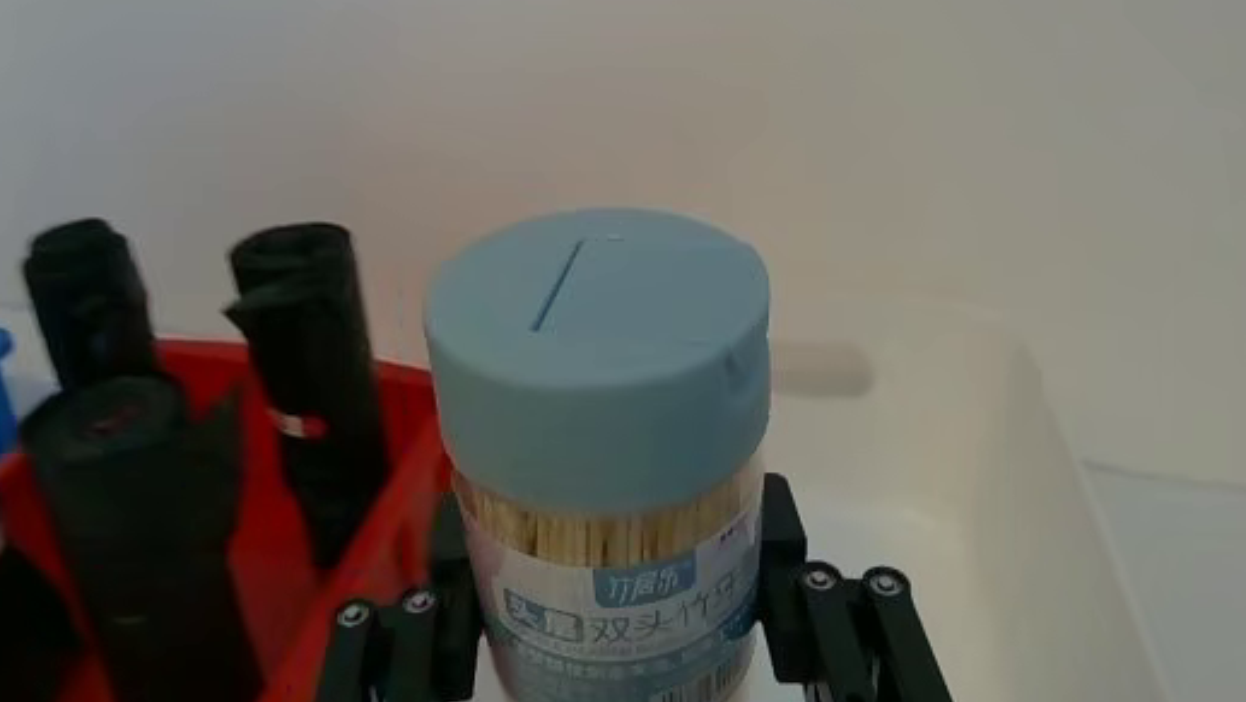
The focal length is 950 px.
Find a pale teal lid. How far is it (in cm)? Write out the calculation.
Pixel: (598, 336)
Edge pixels: (433, 367), (768, 358)
Apparent size = sqrt((768 - 433)^2 + (367 - 358)^2) = 335 px
Physical size: about 4.1 cm
Depth = focal length * physical size / apparent size = 950 * 4.1 / 335 = 11.6 cm
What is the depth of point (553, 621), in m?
0.12
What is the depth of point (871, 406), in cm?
43.6
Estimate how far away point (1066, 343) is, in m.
0.46
